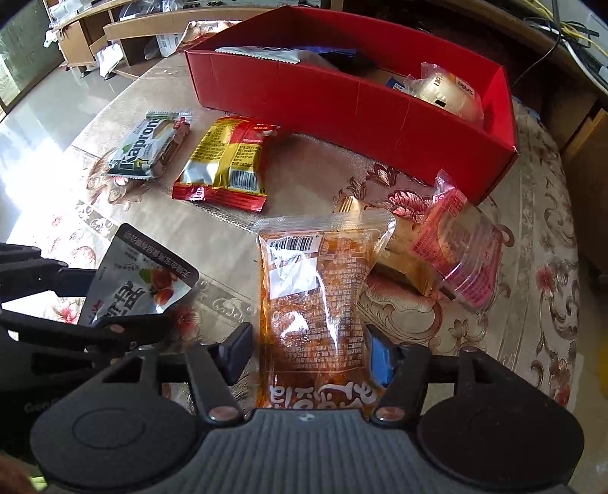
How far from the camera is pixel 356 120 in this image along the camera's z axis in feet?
0.614

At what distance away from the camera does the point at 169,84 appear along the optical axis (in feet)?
0.888

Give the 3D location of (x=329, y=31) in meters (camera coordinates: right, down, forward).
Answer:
(0.028, -0.295, 0.268)

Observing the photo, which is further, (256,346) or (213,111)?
(213,111)

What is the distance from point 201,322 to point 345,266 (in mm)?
95

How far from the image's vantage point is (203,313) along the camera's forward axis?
16.6 centimetres

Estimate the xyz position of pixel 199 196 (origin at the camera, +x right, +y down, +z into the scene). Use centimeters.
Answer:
(-7.8, -5.0, 19.3)

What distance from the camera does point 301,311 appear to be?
13.3 centimetres

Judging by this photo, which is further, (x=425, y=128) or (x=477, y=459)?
(x=425, y=128)

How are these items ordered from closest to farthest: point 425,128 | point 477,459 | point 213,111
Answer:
point 477,459 → point 425,128 → point 213,111

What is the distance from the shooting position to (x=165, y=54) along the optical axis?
0.580m

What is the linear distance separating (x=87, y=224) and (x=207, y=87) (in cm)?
16.6

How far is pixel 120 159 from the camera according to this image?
197 millimetres

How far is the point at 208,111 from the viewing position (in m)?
0.242

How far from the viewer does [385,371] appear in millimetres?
94

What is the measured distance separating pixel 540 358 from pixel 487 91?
0.288m

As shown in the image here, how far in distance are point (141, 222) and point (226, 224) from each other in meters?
0.072

